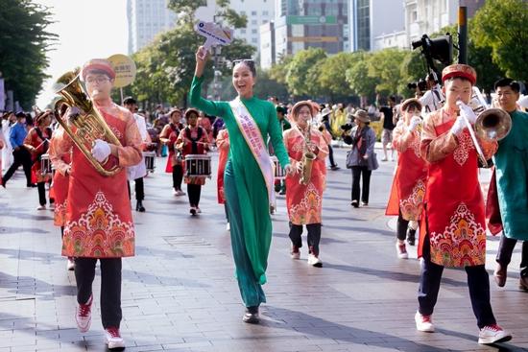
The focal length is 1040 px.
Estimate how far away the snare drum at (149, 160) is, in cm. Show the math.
Endpoints: (149, 151), (149, 172)
True span ≈ 37.7 cm
Span in the image = 172 − 151 = 21 px
Distance from the camera = focal length × true span / span in the image = 1040 × 37.7 / 21 = 1867.0 cm
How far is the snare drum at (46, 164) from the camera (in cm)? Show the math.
Endpoints: (46, 154), (46, 175)
True span ≈ 32.2 cm
Span in the image = 175 − 154 = 21 px
Distance from the camera = focal length × true span / span in the image = 1040 × 32.2 / 21 = 1594.7 cm
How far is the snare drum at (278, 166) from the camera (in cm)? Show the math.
Endpoints: (275, 156), (280, 179)
True span ≈ 32.9 cm
Span in the image = √((280 − 275)² + (179 − 156)²) = 24 px
Distance from the camera = focal length × true span / span in the image = 1040 × 32.9 / 24 = 1425.7 cm
